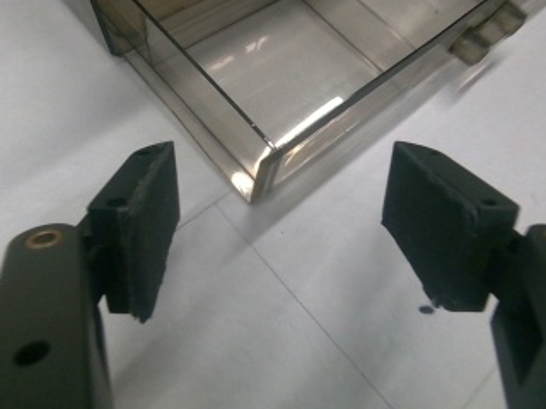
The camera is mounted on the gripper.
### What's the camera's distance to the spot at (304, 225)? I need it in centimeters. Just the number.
12.1

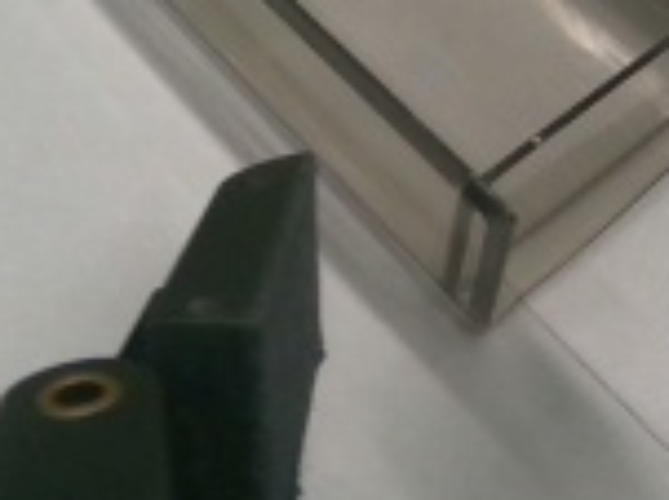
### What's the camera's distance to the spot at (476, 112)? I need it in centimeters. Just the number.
14.8

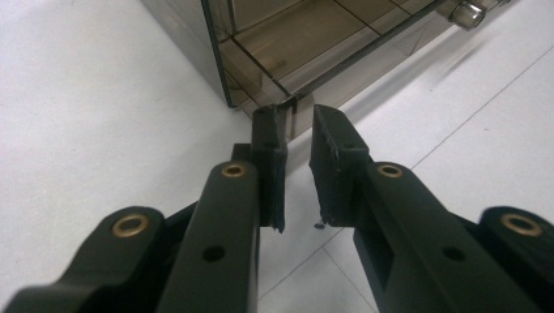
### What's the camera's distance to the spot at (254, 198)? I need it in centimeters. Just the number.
6.2

